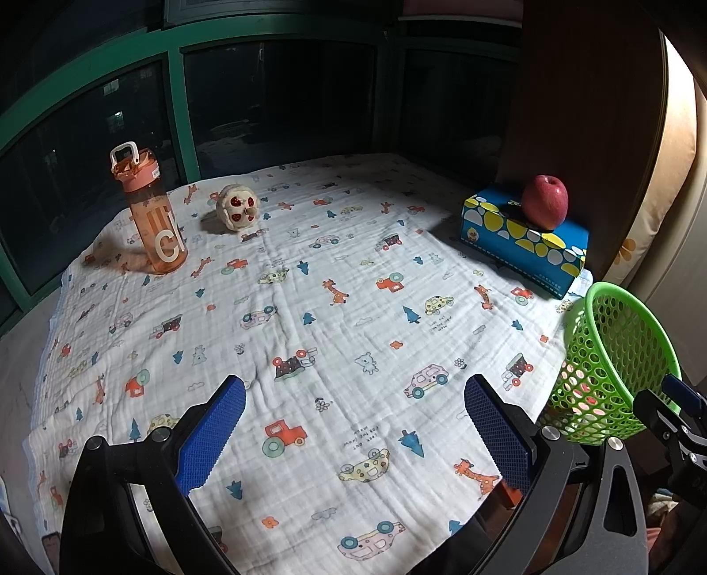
1. What is the distance between pixel [477, 510] and pixel [436, 469], measured point to point (centimeters)? Format: JSON
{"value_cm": 6.2}
2. Can you tell if pixel [252, 194] is closer to the camera than pixel [279, 483]? Format: JSON
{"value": false}
3. Estimate the camera's range to pixel [373, 174]. (in centimeters) Format: JSON
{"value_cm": 68.4}
